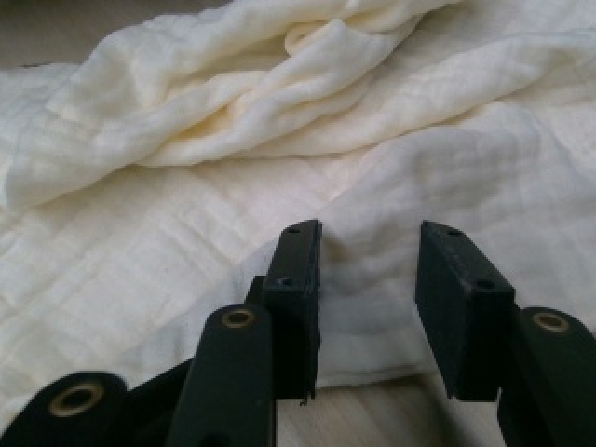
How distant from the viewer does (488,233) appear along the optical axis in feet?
0.373

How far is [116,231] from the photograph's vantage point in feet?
0.436

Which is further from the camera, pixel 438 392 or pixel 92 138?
pixel 92 138

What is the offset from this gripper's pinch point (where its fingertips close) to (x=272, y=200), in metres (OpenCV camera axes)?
(-0.025, -0.014, 0.018)

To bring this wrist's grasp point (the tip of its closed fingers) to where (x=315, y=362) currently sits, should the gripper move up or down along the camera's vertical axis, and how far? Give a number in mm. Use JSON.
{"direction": "down", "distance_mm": 20}

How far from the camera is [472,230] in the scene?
115mm

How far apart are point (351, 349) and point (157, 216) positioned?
7.4 cm

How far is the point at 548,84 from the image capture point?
5.20 inches

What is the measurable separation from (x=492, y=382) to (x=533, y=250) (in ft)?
0.187

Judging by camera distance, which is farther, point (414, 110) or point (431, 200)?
point (414, 110)

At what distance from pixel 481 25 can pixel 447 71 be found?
3.1cm

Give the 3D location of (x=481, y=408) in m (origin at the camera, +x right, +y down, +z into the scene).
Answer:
(0.044, 0.045, 0.094)

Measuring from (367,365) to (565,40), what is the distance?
0.124m

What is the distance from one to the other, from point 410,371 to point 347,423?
0.80 inches

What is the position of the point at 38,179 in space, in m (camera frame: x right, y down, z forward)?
(-0.081, -0.014, 0.133)

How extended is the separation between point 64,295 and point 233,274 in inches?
2.27

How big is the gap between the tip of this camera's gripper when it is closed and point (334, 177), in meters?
0.028

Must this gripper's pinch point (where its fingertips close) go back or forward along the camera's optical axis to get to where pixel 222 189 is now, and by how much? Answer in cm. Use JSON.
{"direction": "forward", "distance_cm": 2.2}

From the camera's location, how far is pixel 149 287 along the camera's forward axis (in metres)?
0.123

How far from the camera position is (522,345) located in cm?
5.8

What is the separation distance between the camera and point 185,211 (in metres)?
0.132

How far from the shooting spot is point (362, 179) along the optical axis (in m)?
0.103

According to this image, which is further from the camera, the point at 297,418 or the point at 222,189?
the point at 222,189

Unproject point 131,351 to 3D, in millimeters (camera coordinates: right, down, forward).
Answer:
(-43, 34, 110)

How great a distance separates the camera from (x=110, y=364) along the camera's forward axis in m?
0.105
